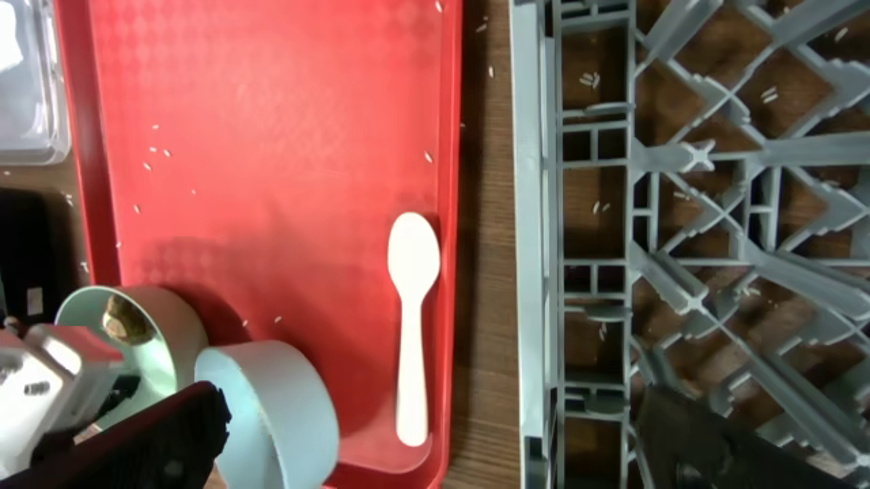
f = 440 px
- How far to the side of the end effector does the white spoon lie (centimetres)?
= 1.3 to the left
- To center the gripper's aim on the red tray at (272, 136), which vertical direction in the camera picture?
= up
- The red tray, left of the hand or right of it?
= left
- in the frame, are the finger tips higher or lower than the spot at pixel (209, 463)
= Higher
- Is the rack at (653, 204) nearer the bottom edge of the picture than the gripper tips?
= No
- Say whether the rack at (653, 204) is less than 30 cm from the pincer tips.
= Yes
